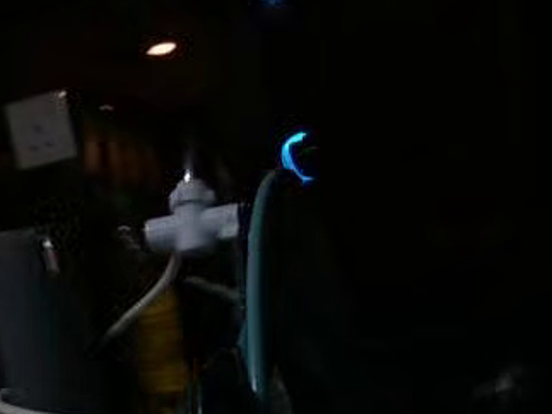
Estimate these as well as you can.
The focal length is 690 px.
Operator: What distance is the spot at [58, 238] from the camera at in cm?
Robot: 72.9
Operator: What's the camera depth reading for the spot at [238, 384] in cm?
Robot: 9.4
Operator: Which is closer to where the photo was taken from, the spot at [260, 373] or the spot at [180, 324]?
Robot: spot at [260, 373]
Operator: Tell me if the spot at [161, 339] is beyond 30 centimetres from the camera.
Robot: yes
Operator: I'd like the distance from the camera to the spot at [53, 147]. I need it in cm.
Robot: 78.3
Operator: How far off is the spot at [64, 163] from whoever took this picture in cm?
Robot: 77.1
Operator: How far would I have to move to get from the spot at [238, 384] to the spot at [260, 373] in a straight line in cm?
Robot: 0.3
